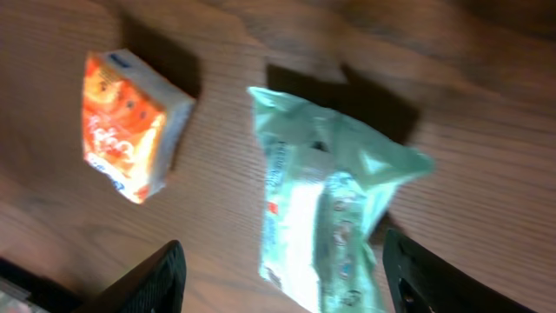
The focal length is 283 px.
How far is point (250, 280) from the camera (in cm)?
22.5
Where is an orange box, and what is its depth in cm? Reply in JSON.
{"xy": [122, 122], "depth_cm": 13.8}
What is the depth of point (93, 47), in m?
0.165
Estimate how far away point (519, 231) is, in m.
0.131
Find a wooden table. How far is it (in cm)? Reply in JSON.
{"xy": [221, 218], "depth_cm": 20.0}
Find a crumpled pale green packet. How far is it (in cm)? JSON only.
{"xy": [334, 218], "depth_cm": 11.4}
